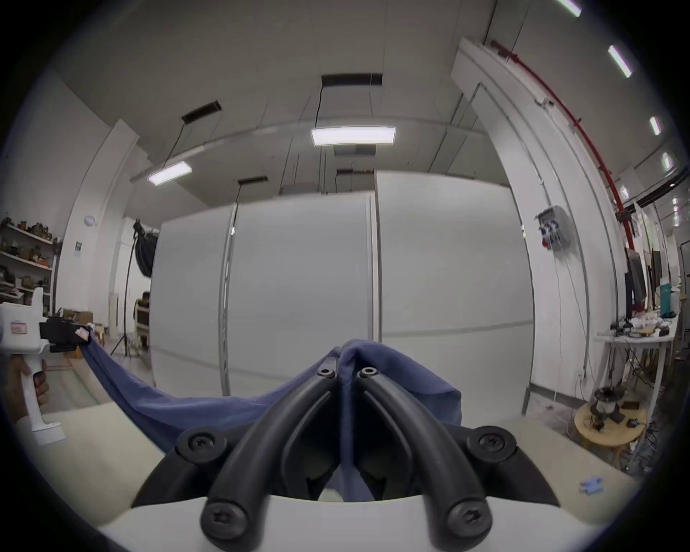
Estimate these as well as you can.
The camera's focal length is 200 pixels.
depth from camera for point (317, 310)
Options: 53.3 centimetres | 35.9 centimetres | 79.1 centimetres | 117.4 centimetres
117.4 centimetres
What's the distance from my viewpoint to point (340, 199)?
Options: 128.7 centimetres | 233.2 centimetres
128.7 centimetres
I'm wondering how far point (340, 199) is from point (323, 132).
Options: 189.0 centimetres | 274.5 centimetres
189.0 centimetres
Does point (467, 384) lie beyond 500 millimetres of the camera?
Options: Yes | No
Yes
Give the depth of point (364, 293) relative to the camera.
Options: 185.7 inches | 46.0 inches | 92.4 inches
46.0 inches
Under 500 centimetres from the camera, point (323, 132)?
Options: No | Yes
Yes
